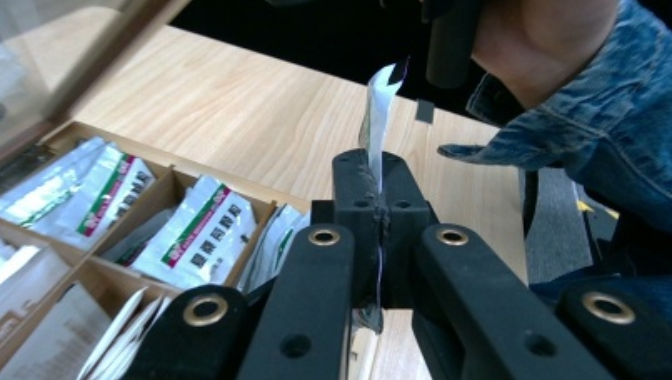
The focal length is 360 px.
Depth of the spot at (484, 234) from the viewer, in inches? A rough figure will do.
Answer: 13
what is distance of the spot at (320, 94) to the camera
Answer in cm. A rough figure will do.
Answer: 45
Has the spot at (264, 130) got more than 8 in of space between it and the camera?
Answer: yes
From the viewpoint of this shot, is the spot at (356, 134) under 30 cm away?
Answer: no
